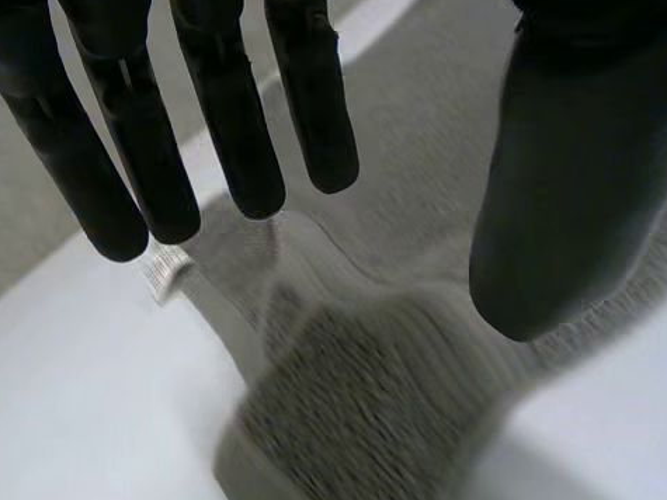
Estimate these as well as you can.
How far back from the lens is pixel [73, 277]?
A. 61.1 cm B. 90.9 cm C. 41.0 cm
A. 61.1 cm

How far back from the lens is pixel [47, 284]?
A. 12.2 cm B. 21.0 cm C. 62.1 cm D. 36.1 cm
C. 62.1 cm

How far back from the lens is pixel [97, 283]?
A. 98.6 cm B. 34.5 cm C. 58.3 cm
C. 58.3 cm

How far back from the lens is pixel [96, 443]?
A. 71.4 cm B. 41.7 cm
B. 41.7 cm

How far back from the lens is pixel [24, 283]?
A. 41.8 cm B. 64.6 cm C. 99.9 cm D. 154.5 cm
B. 64.6 cm

How far back from the lens is pixel [13, 252]?
A. 102.8 cm B. 160.7 cm C. 65.7 cm
C. 65.7 cm

i need the depth for pixel [70, 464]
A. 41.0 cm B. 26.5 cm
A. 41.0 cm

